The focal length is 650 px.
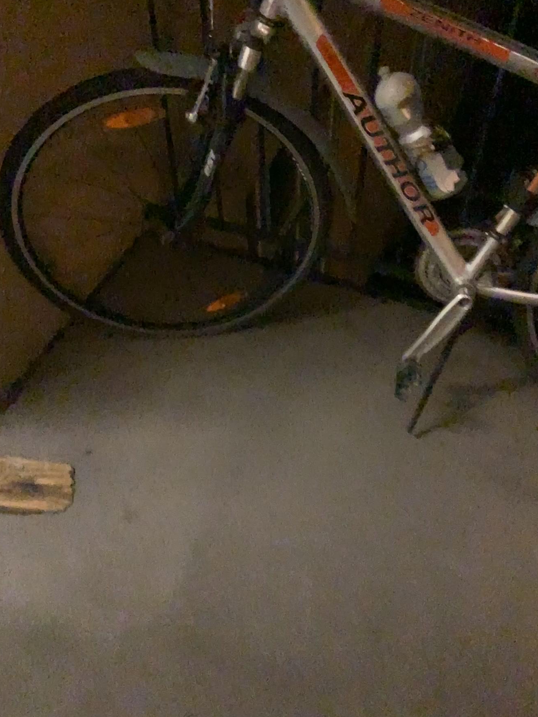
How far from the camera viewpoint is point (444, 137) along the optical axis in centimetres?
117

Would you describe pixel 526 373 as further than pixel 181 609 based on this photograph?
Yes

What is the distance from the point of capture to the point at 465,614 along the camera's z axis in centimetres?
117

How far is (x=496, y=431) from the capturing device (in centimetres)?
142

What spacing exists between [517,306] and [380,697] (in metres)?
0.80

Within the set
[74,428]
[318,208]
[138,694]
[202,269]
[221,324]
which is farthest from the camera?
[202,269]

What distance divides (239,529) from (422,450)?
0.42 meters

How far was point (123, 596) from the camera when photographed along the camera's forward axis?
1203 mm

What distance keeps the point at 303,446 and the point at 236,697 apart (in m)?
0.50

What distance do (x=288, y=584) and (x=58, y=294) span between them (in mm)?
809

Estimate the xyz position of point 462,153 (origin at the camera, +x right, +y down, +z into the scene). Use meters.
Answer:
(0.41, -0.44, 1.37)

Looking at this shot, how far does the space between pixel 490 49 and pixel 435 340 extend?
56 centimetres

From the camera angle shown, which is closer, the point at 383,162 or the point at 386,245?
the point at 383,162

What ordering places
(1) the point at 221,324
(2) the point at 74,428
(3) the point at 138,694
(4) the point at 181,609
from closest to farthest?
(3) the point at 138,694 < (4) the point at 181,609 < (2) the point at 74,428 < (1) the point at 221,324

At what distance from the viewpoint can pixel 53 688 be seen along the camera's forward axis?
111cm

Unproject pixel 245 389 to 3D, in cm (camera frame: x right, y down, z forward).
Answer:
(-5, 7, 151)

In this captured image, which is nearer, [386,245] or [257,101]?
[257,101]

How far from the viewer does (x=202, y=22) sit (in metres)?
1.87

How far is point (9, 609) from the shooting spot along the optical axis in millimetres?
1197

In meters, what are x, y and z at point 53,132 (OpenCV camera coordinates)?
(-0.41, -0.43, 1.23)

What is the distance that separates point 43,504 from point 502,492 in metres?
0.93

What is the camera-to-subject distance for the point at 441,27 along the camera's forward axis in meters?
1.05

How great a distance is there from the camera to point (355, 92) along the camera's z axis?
1.14m
